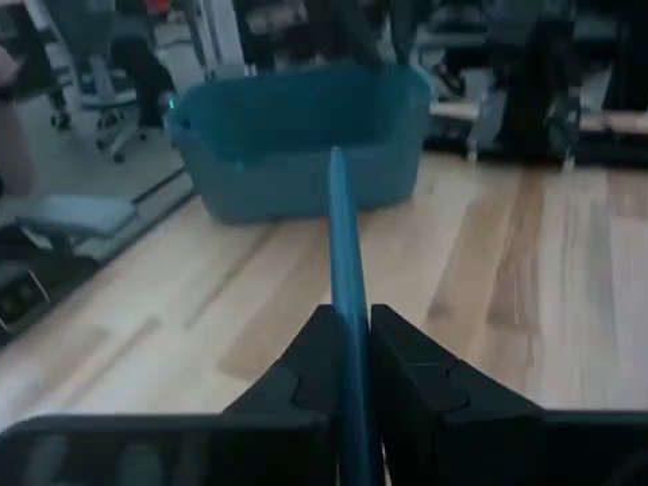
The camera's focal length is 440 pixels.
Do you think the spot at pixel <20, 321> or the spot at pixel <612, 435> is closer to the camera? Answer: The spot at pixel <612, 435>, it seems.
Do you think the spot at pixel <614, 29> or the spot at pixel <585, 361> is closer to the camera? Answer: The spot at pixel <585, 361>, it seems.
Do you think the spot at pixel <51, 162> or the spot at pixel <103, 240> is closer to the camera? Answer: The spot at pixel <103, 240>, it seems.
